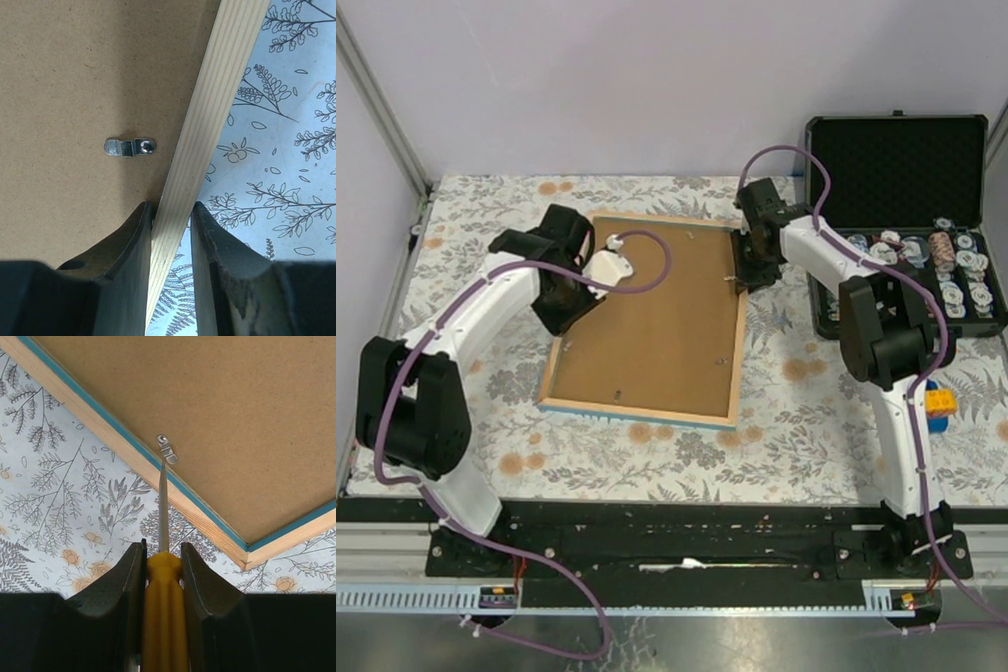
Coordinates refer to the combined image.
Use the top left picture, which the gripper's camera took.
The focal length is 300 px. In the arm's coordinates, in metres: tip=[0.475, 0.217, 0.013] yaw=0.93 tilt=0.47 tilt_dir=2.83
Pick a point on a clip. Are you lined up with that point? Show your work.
Clip: pixel (130, 147)
Going straight down, the gripper lands at: (171, 207)
Error right in the image ≈ -0.018 m
Error up in the image ≈ 0.032 m
Image right, in the arm's axes = (cos(yaw), sin(yaw)) = (cos(0.93), sin(0.93)) = (0.598, 0.802)
Image up, in the arm's axes = (-sin(yaw), cos(yaw)) = (-0.802, 0.598)
Move = error right × image right + error up × image up = -0.018 × (0.598, 0.802) + 0.032 × (-0.802, 0.598) = (-0.036, 0.005) m
Goal = tip + move = (0.475, 0.217) + (-0.036, 0.005) = (0.439, 0.222) m
Length of the move = √((-0.036)² + 0.005²) = 0.036 m
Lined up (within 0.02 m)? 0.036 ≥ 0.02, so no
